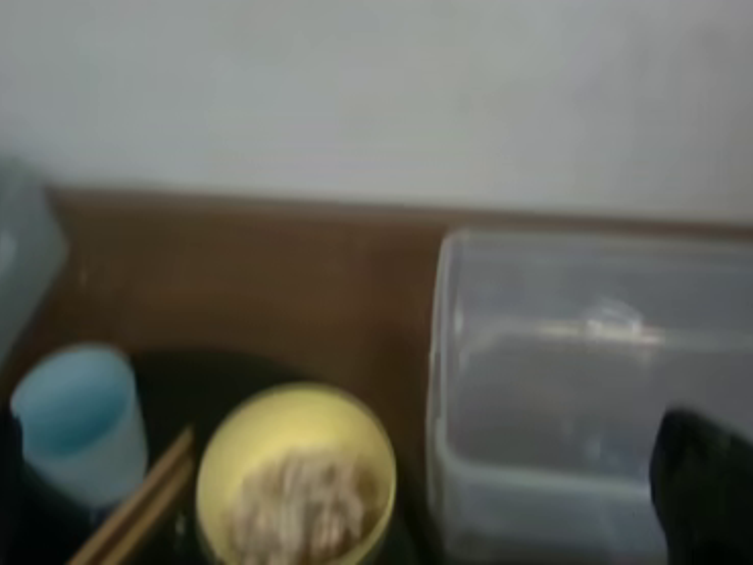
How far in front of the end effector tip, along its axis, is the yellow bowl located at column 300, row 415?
around 27.0 cm
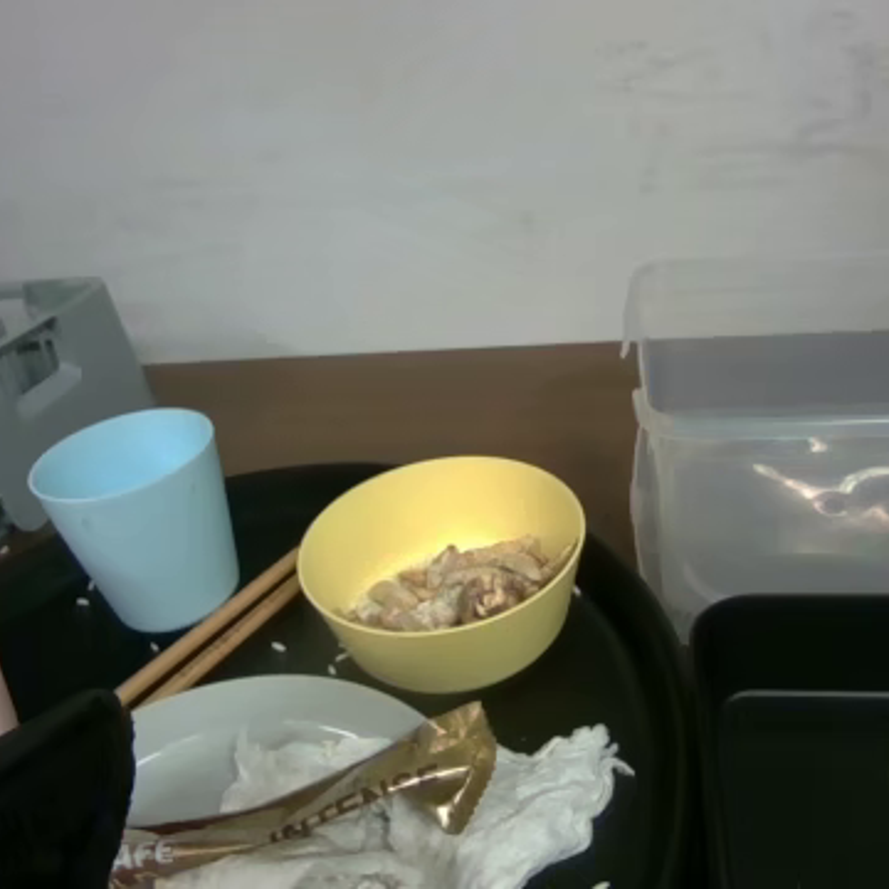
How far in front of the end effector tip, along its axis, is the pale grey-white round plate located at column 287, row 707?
around 16.2 cm
